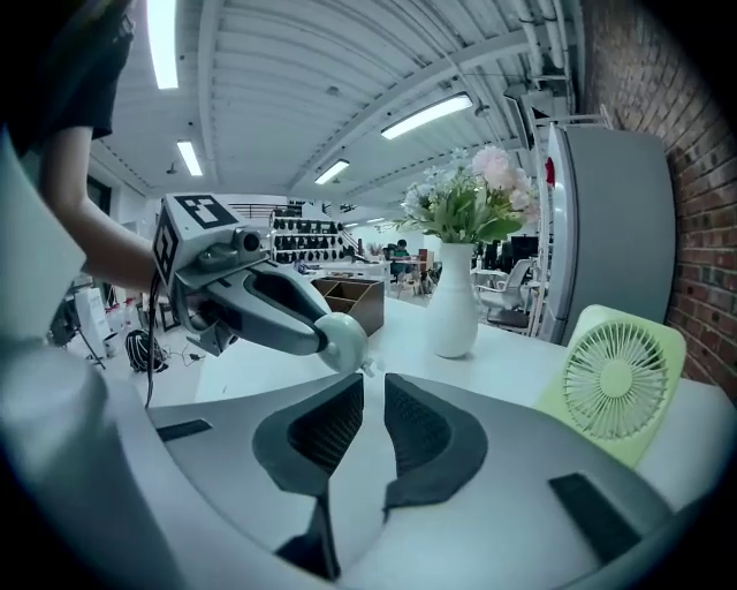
- How far off is the spot at pixel (286, 252) from whoever took this picture, in m? Return JSON.
- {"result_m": 4.32}
- How far off is the tape measure at pixel (341, 338) from whoever took this picture, in m? Return JSON.
- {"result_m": 0.13}
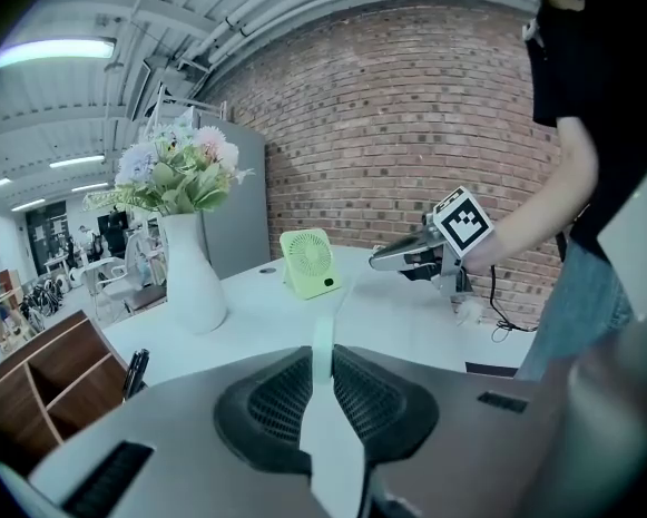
- How far off is the tape measure at pixel (322, 365) from whoever took this picture, in m? Return JSON.
- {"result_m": 0.10}
- How far off is the spot at pixel (306, 140) from whoever took this picture, in m? Return JSON.
- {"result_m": 0.95}
